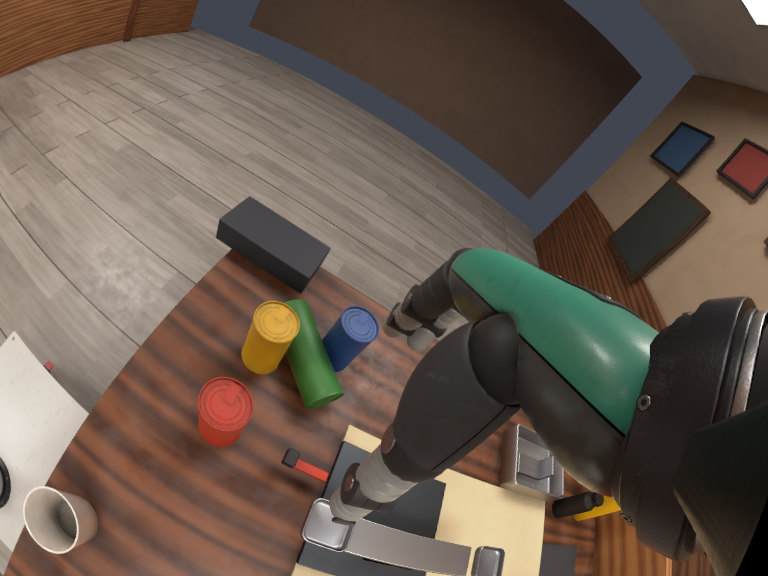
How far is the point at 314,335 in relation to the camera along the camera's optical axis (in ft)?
1.542

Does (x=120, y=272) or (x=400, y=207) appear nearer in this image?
(x=120, y=272)

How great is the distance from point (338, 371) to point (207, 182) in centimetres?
165.9

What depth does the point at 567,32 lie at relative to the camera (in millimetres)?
3323

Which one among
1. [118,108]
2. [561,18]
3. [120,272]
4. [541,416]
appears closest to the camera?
[541,416]

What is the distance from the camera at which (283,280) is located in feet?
1.850

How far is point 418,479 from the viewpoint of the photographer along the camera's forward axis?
11.2 centimetres

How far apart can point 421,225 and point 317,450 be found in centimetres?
229.3

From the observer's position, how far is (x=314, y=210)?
197.2 cm

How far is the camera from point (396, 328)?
0.234m

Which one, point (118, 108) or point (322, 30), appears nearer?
point (118, 108)

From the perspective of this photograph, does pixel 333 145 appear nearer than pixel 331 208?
No

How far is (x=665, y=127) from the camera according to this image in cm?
222.1

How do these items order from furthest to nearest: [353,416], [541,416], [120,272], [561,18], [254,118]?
[561,18], [254,118], [120,272], [353,416], [541,416]

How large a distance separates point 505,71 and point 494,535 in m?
5.655

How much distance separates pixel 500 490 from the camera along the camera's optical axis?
51.3 cm

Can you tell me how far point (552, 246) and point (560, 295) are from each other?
12.845 ft

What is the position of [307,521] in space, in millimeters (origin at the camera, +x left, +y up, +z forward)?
(77, -234, 256)

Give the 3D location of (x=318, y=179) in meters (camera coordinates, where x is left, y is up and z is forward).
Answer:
(0.476, 0.788, 2.208)

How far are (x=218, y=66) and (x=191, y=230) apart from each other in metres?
2.688

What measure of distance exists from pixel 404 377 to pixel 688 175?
122.35 inches

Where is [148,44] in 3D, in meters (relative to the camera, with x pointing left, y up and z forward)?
(2.839, 2.936, 2.310)

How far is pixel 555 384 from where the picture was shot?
0.069 meters
